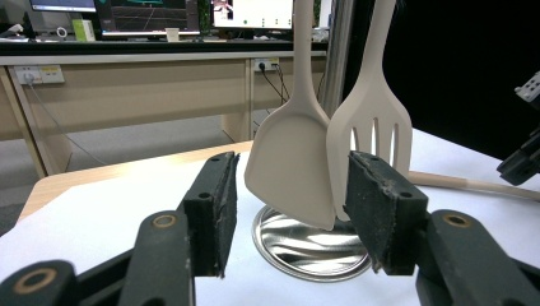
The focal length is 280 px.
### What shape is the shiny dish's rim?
The rim of the dish is rounded.

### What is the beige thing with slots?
A slotted spatula

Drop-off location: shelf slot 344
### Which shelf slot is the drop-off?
The drop-off is shelf slot 344.

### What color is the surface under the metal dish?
The surface under the dish is white.

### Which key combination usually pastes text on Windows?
Ctrl+V

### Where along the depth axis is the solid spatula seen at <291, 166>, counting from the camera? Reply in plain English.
The image puts the solid spatula seen at <291, 166> at a depth of 22cm.

